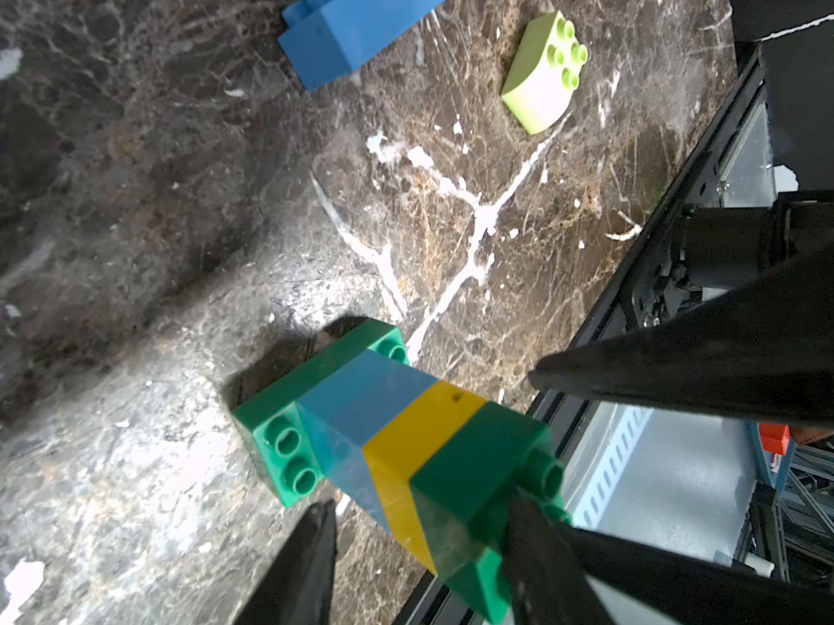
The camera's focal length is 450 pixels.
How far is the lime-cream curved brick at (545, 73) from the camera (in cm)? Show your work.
True size ≈ 3.6 cm
Edge pixels: (513, 60), (578, 87)
Size in pixels = sqrt((578 - 513)^2 + (87 - 60)^2) = 70 px
Depth = focal length * true size / size in pixels = 450 * 3.6 / 70 = 23.1 cm
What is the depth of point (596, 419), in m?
0.320
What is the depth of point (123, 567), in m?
0.138
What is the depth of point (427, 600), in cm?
22.6
